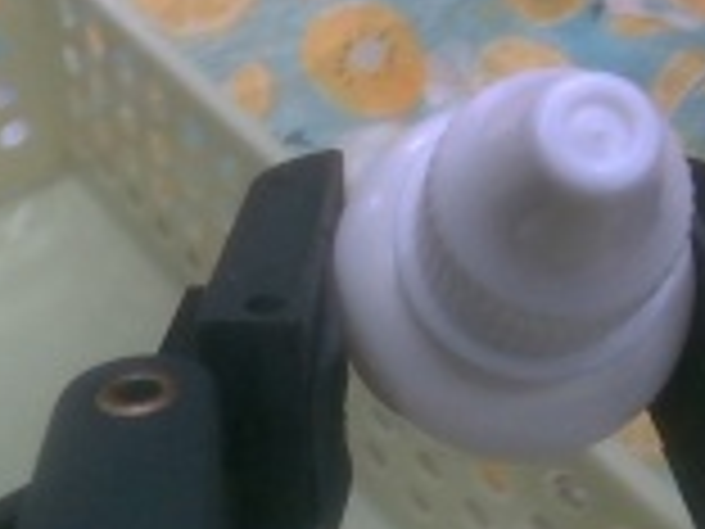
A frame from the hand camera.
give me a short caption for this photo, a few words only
robot gripper holding a white bottle
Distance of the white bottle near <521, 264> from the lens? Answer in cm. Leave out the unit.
7.3
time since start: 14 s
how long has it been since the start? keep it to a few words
14 s
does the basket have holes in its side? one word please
yes
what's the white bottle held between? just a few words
the black gripper jaws
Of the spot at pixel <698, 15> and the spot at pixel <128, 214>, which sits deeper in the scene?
spot at pixel <698, 15>
